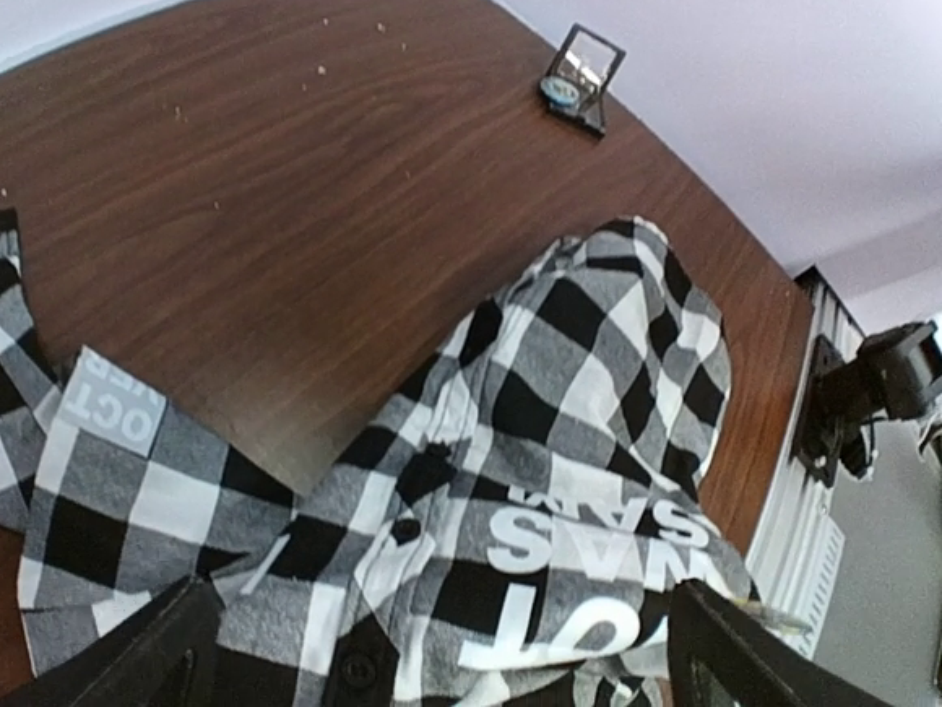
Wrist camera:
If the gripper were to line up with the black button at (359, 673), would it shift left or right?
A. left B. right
A. left
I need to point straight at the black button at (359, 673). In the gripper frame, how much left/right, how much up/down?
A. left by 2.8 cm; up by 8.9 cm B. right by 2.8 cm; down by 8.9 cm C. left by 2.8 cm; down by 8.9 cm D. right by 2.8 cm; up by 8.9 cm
C. left by 2.8 cm; down by 8.9 cm
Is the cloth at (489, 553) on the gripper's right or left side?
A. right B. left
A. right
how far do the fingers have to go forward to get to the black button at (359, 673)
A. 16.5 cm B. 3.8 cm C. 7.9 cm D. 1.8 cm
B. 3.8 cm
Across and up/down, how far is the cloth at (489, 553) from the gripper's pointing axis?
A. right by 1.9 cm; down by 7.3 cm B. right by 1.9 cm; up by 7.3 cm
A. right by 1.9 cm; down by 7.3 cm
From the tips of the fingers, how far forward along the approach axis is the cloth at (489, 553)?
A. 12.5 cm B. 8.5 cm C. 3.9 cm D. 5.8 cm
B. 8.5 cm
